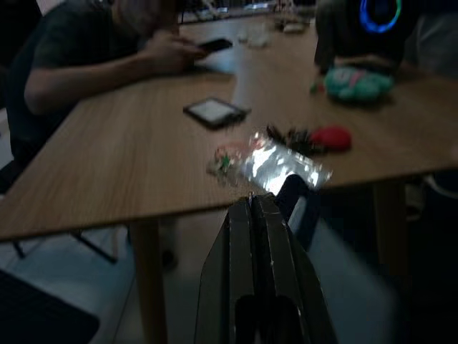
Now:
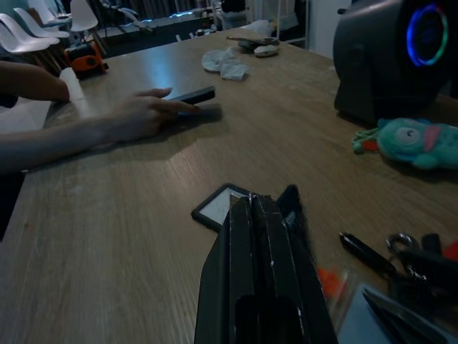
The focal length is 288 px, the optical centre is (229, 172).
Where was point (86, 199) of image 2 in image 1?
[127, 102]
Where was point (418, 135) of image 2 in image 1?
[348, 76]
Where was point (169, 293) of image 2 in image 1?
[156, 139]
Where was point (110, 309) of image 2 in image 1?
[124, 143]
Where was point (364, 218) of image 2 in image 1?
[287, 120]
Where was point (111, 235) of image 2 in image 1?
[136, 117]
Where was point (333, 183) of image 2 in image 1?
[281, 104]
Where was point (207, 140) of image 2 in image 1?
[215, 79]
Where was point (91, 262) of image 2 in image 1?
[121, 127]
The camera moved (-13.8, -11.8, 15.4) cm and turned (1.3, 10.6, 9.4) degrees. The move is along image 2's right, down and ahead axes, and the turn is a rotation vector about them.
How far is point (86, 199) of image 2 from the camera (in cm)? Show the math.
Match in image 1: (127, 102)
Lens distortion: small
Without the rotation = (127, 102) rotated by (-1.3, -10.6, -9.4) degrees = (52, 126)
Disparity in y = 126 - 199 = -73 px
Pixels from centre = 126 - 172 = -46 px
Depth = (focal length * move down - pixels from centre * move ahead) / disparity = (288 * (-11.8) - (-46) * 15.4) / (-73) = (-3398.4 - (-708.4)) / (-73) = -2690 / (-73) = 36.8 cm
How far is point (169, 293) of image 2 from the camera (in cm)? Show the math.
Match in image 1: (156, 139)
Lens distortion: small
Without the rotation = (156, 139) rotated by (-1.3, -10.6, -9.4) degrees = (92, 161)
Disparity in y = 161 - 293 = -132 px
Pixels from centre = 161 - 172 = -11 px
Depth = (focal length * move down - pixels from centre * move ahead) / disparity = (288 * (-11.8) - (-11) * 15.4) / (-132) = (-3398.4 - (-169.4)) / (-132) = -3229 / (-132) = 24.5 cm
